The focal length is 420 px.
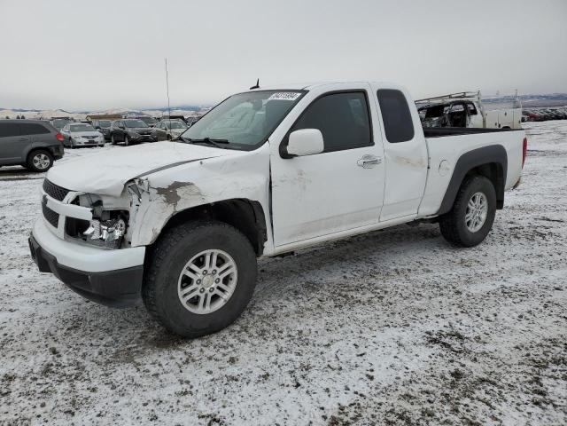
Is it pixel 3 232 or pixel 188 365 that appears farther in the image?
pixel 3 232

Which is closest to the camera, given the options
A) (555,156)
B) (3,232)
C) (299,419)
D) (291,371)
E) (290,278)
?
(299,419)

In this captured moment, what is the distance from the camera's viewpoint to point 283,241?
3408mm

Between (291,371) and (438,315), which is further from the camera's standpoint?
(438,315)

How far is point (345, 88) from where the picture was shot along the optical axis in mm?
3795

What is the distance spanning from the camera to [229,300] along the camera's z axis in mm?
3146

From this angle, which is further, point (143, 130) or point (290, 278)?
point (143, 130)

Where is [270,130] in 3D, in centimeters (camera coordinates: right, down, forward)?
(-10, -66, 336)

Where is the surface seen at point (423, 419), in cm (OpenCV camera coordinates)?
(75, 110, 225)

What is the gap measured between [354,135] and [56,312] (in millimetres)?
2984

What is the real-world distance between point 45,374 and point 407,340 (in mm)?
2432

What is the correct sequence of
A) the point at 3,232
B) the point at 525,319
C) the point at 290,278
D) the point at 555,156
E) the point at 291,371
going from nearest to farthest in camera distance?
the point at 291,371
the point at 525,319
the point at 290,278
the point at 3,232
the point at 555,156

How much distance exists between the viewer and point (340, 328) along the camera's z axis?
3184 millimetres

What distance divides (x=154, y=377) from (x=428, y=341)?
1876mm

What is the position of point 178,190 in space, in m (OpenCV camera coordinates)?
(-0.69, -0.15, 2.78)

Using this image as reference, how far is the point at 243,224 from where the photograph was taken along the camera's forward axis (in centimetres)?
329

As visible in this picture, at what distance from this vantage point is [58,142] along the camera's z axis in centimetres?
1318

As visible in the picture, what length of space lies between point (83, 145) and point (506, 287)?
23.1m

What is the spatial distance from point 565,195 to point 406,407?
268 inches

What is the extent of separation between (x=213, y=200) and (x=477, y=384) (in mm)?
2034

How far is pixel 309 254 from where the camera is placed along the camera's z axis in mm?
4898

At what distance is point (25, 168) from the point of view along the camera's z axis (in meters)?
14.7

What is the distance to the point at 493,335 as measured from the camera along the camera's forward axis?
3.04 metres
